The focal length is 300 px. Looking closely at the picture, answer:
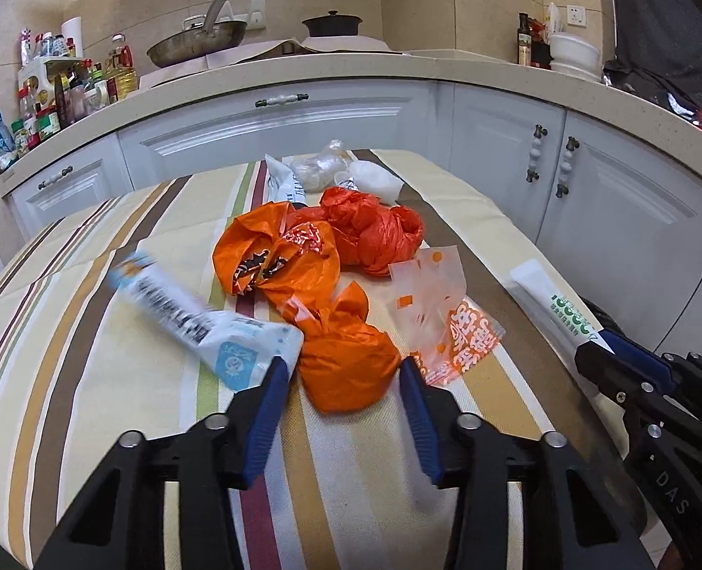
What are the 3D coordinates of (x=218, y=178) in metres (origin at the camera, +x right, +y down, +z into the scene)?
(-0.187, -0.152, 0.380)

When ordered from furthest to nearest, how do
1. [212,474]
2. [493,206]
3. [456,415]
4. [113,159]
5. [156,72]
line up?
1. [156,72]
2. [113,159]
3. [493,206]
4. [456,415]
5. [212,474]

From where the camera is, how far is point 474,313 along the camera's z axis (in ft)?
0.491

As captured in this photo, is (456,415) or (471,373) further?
(471,373)

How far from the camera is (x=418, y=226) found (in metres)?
0.185

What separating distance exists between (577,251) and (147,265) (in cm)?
62.2

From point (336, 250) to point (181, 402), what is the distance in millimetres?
115

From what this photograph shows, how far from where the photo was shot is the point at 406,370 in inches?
4.26

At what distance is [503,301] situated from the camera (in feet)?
0.562

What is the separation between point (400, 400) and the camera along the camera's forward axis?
126 millimetres

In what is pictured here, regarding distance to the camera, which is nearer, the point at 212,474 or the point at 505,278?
the point at 212,474

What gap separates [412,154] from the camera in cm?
42.5

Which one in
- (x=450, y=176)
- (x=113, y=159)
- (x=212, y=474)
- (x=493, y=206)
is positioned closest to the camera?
(x=212, y=474)

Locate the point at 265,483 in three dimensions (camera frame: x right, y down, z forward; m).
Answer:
(-0.034, 0.079, 0.097)

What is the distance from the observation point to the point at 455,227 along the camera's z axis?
241 mm

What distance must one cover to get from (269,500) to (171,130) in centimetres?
70.3

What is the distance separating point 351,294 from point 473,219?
174mm

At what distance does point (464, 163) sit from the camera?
69.0cm

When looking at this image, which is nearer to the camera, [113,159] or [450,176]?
[450,176]

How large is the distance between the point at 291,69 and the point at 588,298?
758 mm

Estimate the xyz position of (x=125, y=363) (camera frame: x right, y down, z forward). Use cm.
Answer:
(-13.6, 4.7, 14.0)

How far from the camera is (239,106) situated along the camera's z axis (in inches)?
21.43

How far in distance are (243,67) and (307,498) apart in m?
0.694
